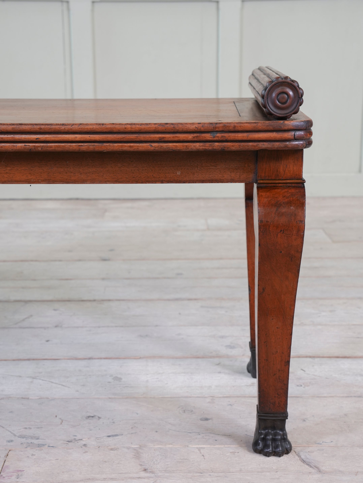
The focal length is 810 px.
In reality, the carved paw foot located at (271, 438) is 5.6cm wide.
